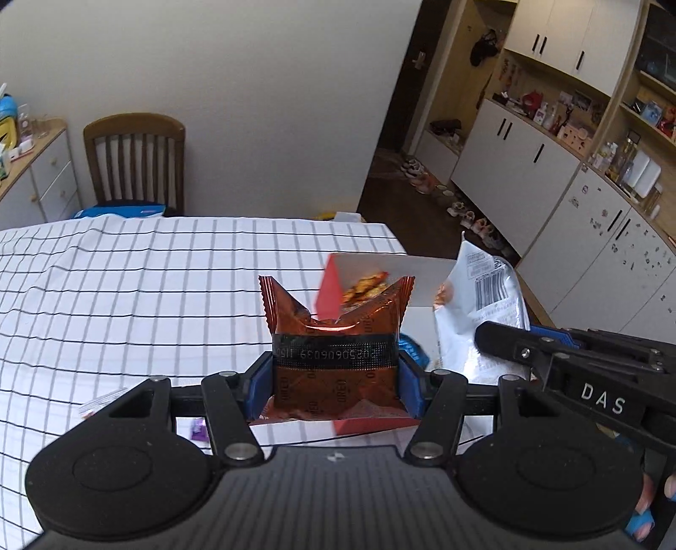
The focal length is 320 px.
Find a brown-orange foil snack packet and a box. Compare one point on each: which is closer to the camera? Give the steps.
Brown-orange foil snack packet: pixel (334, 369), depth ≈ 11.4 cm
Box: pixel (329, 298), depth ≈ 36.6 cm
Depths: 11.4 < 36.6
Answer: brown-orange foil snack packet
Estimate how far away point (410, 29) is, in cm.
80.8
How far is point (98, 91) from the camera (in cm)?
66.6
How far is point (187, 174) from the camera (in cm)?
101.9
